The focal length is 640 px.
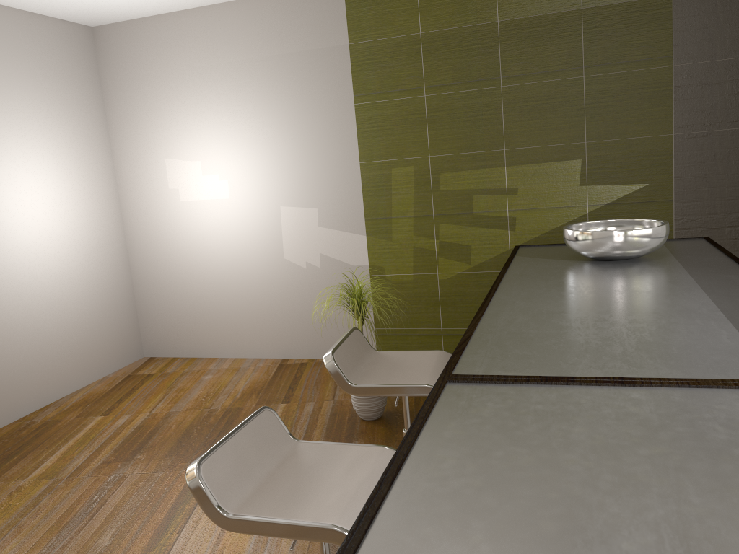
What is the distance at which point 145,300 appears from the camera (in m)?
5.48

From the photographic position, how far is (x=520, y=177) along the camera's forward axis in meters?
4.35

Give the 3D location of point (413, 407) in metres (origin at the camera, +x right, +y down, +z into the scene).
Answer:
(0.27, 0.80, 3.92)

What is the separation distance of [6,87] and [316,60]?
83.0 inches

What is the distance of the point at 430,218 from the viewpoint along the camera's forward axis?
4.59m

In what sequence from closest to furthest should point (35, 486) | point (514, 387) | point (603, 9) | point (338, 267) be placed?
1. point (514, 387)
2. point (35, 486)
3. point (603, 9)
4. point (338, 267)

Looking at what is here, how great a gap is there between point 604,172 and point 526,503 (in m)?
3.88

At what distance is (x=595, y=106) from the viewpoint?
13.5 ft

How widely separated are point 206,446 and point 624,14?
3.62m

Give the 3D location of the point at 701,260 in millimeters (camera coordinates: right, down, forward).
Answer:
(970, -49, 1868)

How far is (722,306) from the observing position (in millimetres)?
1353

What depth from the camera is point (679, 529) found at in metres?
0.60

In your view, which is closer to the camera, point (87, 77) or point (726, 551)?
point (726, 551)

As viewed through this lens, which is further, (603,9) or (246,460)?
(603,9)

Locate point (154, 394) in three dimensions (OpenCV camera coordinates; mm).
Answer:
(-1546, 841, 4592)

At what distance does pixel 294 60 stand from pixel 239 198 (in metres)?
1.13

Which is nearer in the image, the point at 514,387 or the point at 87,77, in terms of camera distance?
the point at 514,387

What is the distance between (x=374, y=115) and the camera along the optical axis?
4.56 metres

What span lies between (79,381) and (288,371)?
1594mm

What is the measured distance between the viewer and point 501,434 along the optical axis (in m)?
0.84

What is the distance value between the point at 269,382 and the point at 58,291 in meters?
1.70

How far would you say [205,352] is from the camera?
17.7ft

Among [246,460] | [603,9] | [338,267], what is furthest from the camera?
[338,267]
